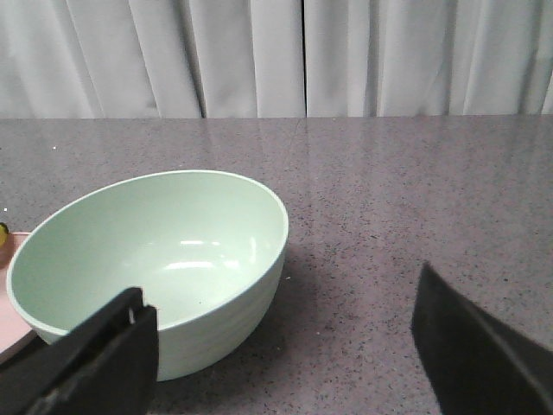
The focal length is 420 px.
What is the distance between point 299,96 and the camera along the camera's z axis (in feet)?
2.490

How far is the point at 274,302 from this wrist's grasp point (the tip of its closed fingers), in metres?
0.275

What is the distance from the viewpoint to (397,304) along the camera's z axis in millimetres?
372

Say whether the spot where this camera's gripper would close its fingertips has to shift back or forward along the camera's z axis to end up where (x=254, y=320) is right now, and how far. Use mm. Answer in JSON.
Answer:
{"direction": "forward", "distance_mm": 175}

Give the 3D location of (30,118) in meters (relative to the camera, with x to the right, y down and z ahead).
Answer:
(-0.497, -0.163, 0.877)

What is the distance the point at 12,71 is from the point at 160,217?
636mm

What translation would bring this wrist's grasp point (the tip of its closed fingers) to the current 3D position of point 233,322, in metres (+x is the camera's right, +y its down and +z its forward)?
(-0.028, 0.046, 0.150)

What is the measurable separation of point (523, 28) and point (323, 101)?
0.318 m

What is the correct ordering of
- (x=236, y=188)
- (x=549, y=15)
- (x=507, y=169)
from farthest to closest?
(x=549, y=15) > (x=507, y=169) > (x=236, y=188)

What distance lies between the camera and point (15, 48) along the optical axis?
80.0 cm

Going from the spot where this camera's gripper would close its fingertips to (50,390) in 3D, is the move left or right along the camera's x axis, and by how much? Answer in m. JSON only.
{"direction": "left", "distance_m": 0.039}

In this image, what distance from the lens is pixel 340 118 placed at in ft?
2.484

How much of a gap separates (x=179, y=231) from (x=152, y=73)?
462mm

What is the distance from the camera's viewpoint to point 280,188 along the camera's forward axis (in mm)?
561

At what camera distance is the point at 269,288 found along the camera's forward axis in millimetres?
287

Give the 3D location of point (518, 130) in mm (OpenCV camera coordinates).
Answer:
(374, -102, 659)

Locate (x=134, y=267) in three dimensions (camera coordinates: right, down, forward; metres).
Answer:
(-0.129, 0.064, 0.394)

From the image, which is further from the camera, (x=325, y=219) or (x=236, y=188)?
(x=325, y=219)

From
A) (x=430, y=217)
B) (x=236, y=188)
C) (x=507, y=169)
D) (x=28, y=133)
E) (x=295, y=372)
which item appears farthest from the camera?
(x=28, y=133)

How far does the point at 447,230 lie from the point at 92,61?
2.205 ft

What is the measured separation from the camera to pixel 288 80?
74.6 centimetres

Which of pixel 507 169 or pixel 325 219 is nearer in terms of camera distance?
pixel 325 219

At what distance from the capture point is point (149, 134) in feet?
2.480

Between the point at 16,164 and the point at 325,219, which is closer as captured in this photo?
the point at 325,219

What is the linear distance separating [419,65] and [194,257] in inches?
19.79

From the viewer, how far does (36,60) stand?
2.647 ft

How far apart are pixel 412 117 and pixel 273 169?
29.1 centimetres
